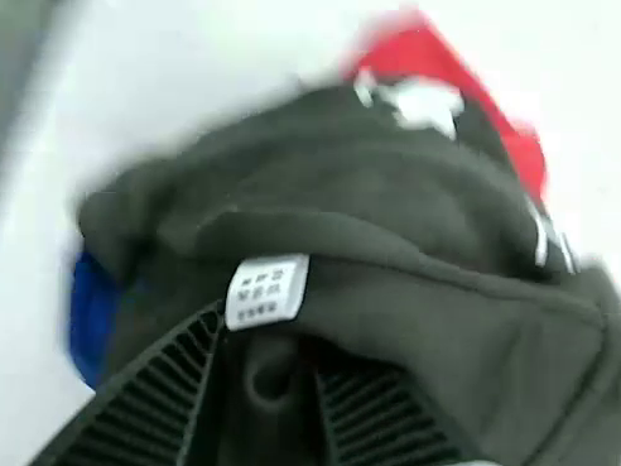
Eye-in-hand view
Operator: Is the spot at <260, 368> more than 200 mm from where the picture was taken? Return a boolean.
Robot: False
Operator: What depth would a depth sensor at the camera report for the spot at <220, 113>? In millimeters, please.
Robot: 348
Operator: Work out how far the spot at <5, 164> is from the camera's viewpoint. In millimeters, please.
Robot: 395
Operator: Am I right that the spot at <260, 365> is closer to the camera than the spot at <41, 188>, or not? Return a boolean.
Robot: True
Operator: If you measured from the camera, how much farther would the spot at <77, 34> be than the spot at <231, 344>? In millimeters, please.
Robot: 277
